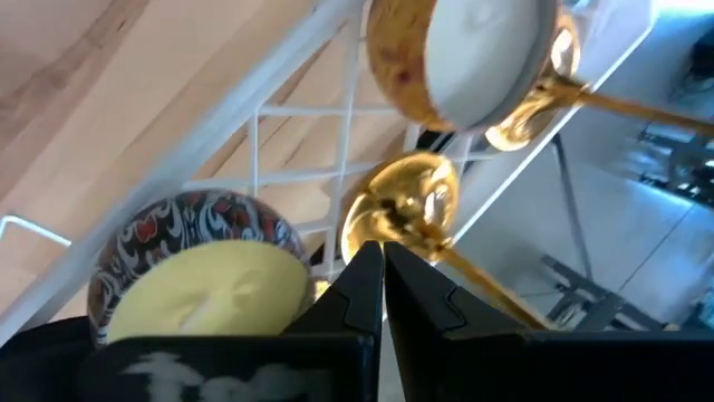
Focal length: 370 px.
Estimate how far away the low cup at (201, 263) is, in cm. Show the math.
Physical size ≈ 5.4 cm
Endpoints: (96, 271), (307, 257)
Apparent size = √((307 - 96)² + (271 - 257)²) = 211 px
Distance from the camera = focal length × physical size / apparent size = 370 × 5.4 / 211 = 9.5 cm
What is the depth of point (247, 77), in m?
0.11
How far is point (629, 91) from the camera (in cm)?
220.3
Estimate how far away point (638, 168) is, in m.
2.73
